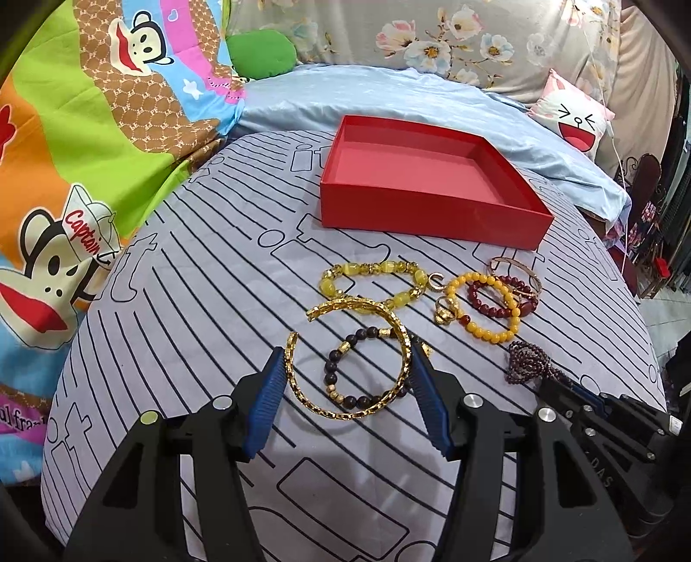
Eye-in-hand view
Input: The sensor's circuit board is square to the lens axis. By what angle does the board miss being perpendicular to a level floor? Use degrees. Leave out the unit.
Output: 51
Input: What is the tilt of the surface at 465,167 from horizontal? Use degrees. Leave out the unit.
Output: 1
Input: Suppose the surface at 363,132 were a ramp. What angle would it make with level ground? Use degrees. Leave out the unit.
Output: 84
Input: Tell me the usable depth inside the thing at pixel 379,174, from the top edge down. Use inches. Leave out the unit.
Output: 1.9
